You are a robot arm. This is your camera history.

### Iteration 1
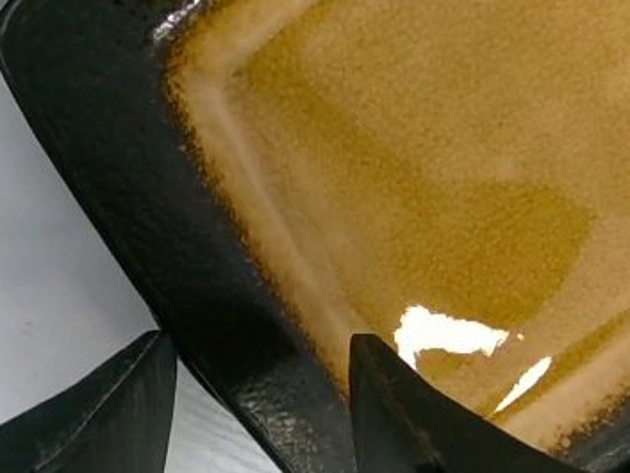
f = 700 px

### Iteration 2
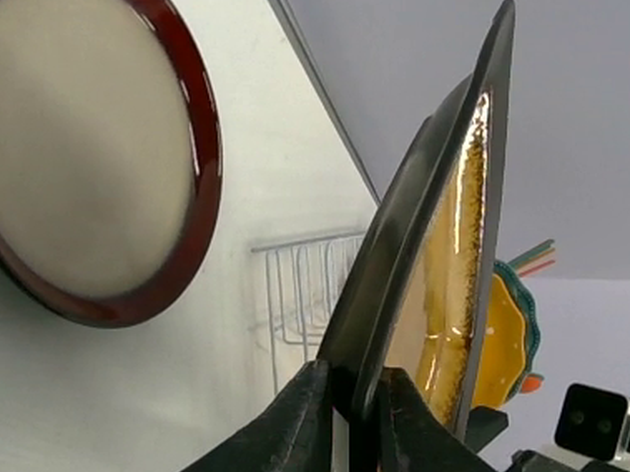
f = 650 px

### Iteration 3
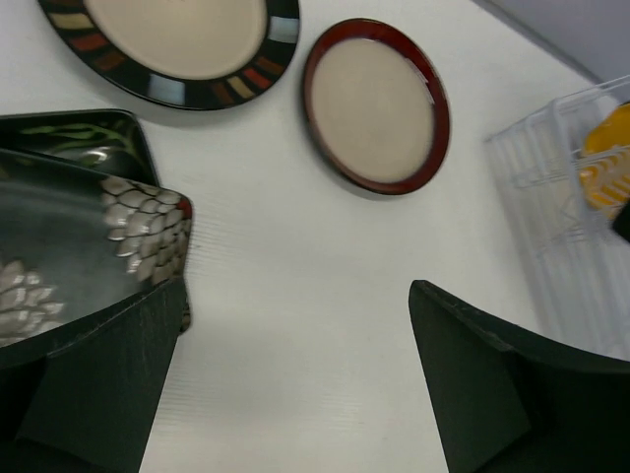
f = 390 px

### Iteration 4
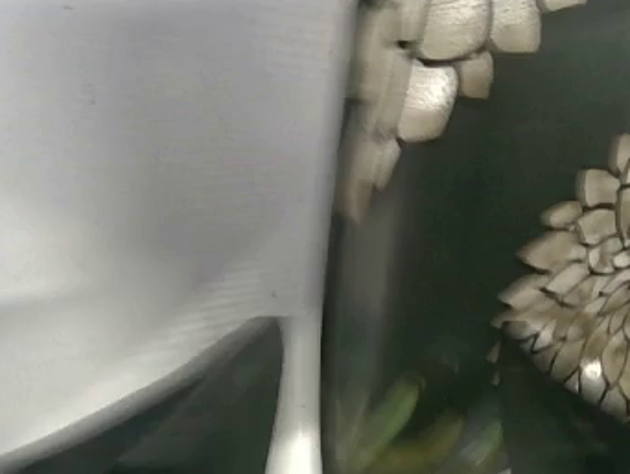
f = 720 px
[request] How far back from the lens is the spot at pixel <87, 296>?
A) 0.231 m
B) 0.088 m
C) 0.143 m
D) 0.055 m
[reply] A) 0.231 m
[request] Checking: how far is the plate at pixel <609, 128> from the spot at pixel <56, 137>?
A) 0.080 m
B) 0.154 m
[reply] B) 0.154 m
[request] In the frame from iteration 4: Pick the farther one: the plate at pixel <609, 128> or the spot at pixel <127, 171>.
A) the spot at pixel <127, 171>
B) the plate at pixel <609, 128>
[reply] A) the spot at pixel <127, 171>
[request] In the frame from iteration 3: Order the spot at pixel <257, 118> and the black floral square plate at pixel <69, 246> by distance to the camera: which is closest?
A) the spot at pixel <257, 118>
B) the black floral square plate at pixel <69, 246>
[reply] B) the black floral square plate at pixel <69, 246>
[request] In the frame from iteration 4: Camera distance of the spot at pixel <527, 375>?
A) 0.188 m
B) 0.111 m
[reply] B) 0.111 m
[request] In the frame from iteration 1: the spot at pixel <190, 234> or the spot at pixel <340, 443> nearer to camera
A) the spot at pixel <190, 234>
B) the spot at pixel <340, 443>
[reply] A) the spot at pixel <190, 234>
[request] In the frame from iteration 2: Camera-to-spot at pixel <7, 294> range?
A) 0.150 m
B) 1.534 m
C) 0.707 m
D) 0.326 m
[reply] D) 0.326 m
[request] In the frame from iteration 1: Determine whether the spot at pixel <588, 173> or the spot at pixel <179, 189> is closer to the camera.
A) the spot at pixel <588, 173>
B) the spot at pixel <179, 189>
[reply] B) the spot at pixel <179, 189>
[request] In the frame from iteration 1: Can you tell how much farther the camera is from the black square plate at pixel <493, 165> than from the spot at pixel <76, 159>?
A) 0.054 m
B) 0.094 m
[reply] A) 0.054 m
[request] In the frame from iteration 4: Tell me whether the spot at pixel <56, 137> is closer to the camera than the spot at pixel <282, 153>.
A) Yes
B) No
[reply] A) Yes
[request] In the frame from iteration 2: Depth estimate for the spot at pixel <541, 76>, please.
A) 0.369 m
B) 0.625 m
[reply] B) 0.625 m
